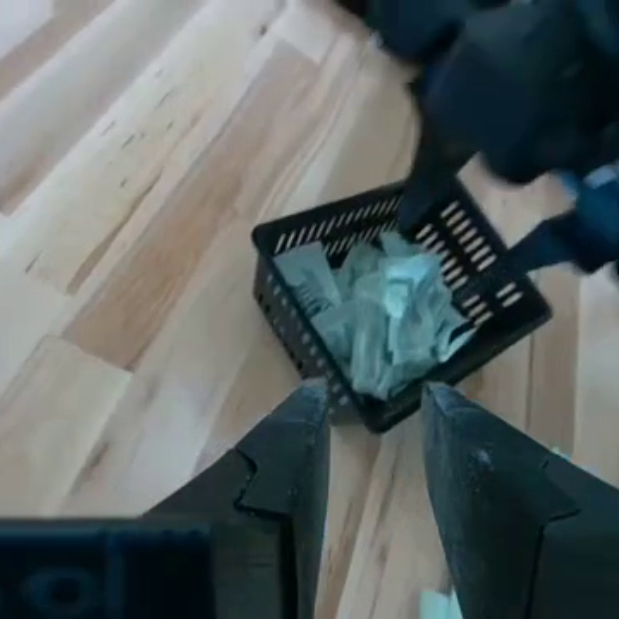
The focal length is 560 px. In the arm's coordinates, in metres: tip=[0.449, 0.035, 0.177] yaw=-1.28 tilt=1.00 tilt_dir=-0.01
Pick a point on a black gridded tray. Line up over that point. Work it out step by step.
Black gridded tray: pixel (509, 312)
Spot straight below the gripper: (192, 559)
Error right in the picture ≈ 0.142 m
Error up in the picture ≈ 0.127 m
Picture right, in the arm's axes = (cos(yaw), sin(yaw)) = (cos(-1.28), sin(-1.28)) = (0.287, -0.958)
Picture up, in the arm's axes = (-sin(yaw), cos(yaw)) = (0.958, 0.287)
Move = error right · picture right + error up · picture up = 0.142 · (0.287, -0.958) + 0.127 · (0.958, 0.287) = (0.162, -0.100) m
Goal = tip + move = (0.449, 0.035) + (0.162, -0.100) = (0.611, -0.065) m
Distance to move = √(0.162² + (-0.100)²) = 0.190 m
Lined up before moving (within 0.02 m)? 0.190 ≥ 0.02, so no
